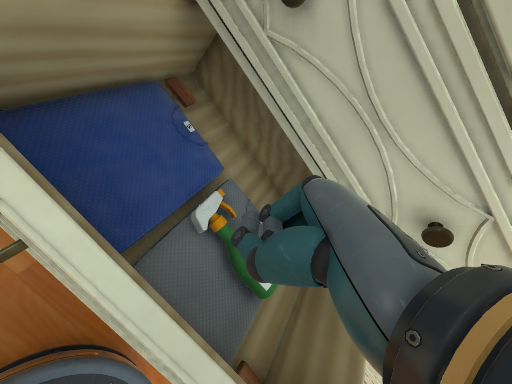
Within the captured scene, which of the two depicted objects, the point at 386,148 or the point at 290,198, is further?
the point at 386,148

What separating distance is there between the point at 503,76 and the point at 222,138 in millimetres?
486

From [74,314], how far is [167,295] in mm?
462

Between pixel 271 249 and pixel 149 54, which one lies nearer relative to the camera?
pixel 271 249

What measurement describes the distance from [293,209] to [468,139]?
0.235 metres

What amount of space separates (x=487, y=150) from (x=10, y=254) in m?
0.493

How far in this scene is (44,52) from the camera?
10.32 inches

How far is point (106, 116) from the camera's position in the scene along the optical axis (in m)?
0.360

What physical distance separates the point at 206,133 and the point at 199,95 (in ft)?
0.371

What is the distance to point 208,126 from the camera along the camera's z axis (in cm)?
54.3

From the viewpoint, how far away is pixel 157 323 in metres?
0.154

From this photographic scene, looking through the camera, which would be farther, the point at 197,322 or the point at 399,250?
the point at 197,322

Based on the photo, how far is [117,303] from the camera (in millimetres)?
143

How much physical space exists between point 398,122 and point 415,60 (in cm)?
6.5

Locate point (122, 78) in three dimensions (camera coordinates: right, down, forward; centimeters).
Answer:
(-25.2, -21.5, 39.9)

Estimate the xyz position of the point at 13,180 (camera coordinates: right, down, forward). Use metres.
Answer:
(-0.148, -0.007, 0.129)

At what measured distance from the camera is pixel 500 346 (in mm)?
43

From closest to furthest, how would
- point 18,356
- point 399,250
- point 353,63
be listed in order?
point 399,250, point 353,63, point 18,356

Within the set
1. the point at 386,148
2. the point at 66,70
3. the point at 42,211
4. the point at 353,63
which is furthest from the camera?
the point at 66,70

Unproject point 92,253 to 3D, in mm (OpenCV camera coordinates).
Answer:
(-110, 42, 143)

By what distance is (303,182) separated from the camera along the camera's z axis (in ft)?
0.473

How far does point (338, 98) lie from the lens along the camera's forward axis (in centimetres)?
27.9

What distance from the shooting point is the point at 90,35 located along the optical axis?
0.282m
